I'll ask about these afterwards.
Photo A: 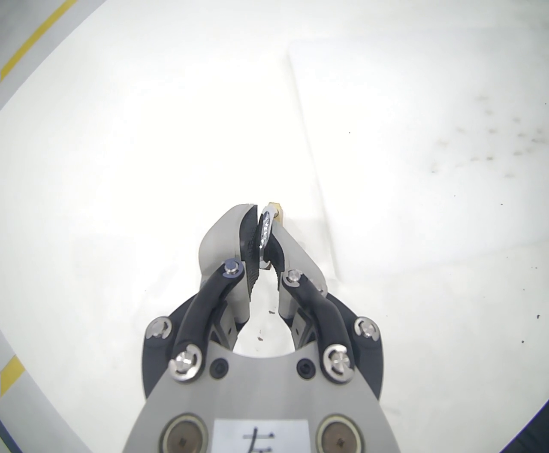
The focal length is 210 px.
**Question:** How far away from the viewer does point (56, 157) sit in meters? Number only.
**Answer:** 0.178

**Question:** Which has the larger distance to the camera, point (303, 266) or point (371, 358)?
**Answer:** point (303, 266)

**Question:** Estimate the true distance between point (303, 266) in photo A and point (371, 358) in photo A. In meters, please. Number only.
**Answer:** 0.044

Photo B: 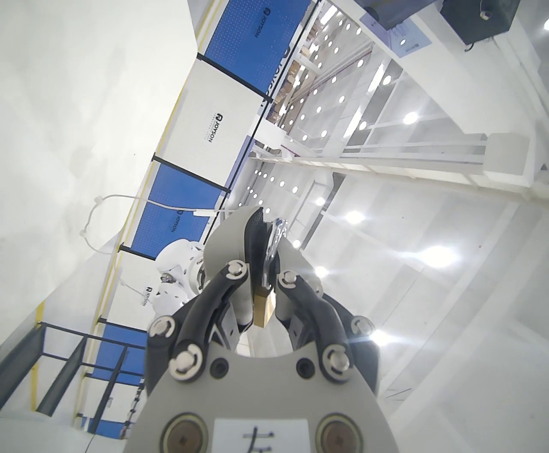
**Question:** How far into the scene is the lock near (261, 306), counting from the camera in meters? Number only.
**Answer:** 0.117

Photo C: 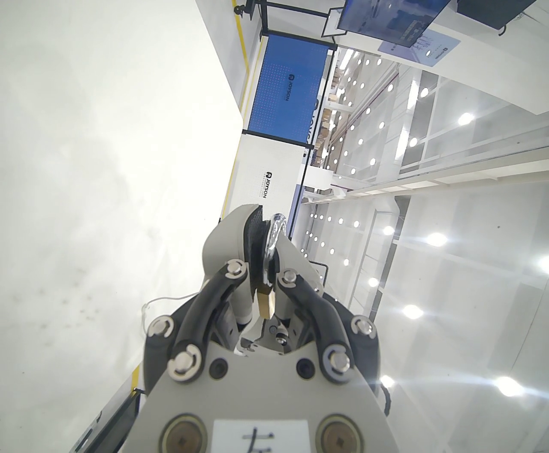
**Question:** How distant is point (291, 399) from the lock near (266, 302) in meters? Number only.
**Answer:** 0.065

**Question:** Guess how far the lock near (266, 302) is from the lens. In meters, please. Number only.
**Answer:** 0.117

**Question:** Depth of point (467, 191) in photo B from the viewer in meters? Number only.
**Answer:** 3.174

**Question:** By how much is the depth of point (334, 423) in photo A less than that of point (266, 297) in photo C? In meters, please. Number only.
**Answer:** 0.067

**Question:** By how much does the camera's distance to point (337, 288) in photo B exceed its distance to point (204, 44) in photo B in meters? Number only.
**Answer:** 2.178

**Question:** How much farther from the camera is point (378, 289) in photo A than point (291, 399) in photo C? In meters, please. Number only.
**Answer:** 0.107

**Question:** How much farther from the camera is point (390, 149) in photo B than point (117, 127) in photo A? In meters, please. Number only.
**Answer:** 3.761

